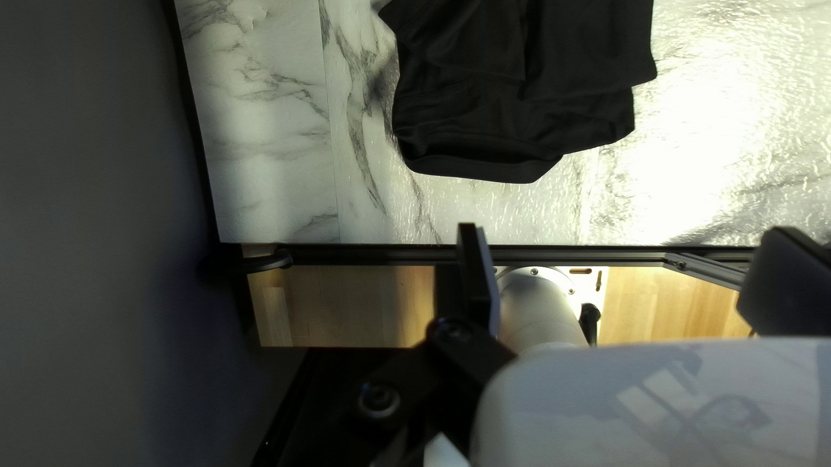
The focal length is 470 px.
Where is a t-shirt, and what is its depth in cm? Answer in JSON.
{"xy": [523, 68], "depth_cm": 48.0}
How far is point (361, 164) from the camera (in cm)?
55.8
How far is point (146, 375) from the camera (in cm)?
49.7
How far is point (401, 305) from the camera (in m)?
0.637
